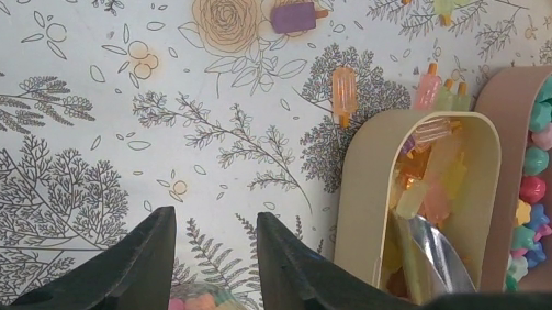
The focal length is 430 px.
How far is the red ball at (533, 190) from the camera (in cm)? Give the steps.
Physical span ≈ 2.3 cm
Edge pixels: (533, 176), (533, 203)
Span in the image = 203 - 176 = 27 px
Depth = focal length · physical span / span in the image = 430 · 2.3 / 27 = 36.6 cm
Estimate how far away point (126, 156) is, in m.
0.211
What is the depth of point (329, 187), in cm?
27.2
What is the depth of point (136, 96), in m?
0.207
